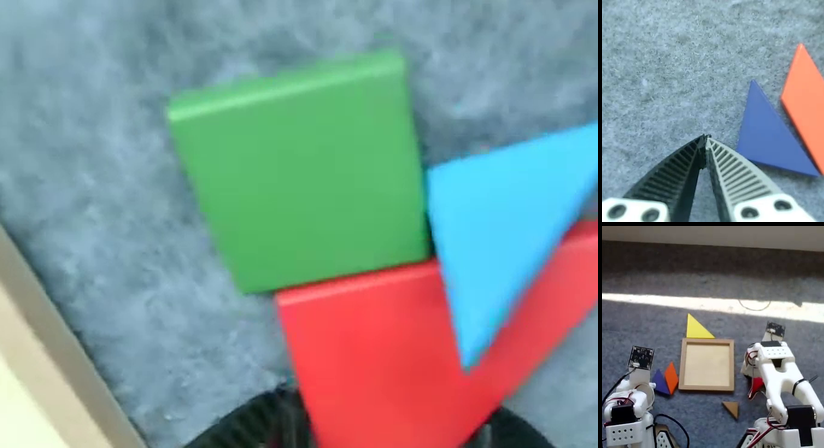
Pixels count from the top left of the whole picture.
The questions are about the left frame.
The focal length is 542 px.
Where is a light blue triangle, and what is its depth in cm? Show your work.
Pixel: (518, 231)
Endpoints: (436, 165), (554, 246)
Span in pixels = sqrt((554 - 436)^2 + (246 - 165)^2) = 143 px
True span: about 2.4 cm
Distance from the camera = focal length * true span / span in pixels = 542 * 2.4 / 143 = 9.1 cm
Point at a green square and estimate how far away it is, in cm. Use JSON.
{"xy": [306, 168], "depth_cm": 8.8}
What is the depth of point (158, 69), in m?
0.091
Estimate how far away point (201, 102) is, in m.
0.084
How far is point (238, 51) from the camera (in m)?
0.090
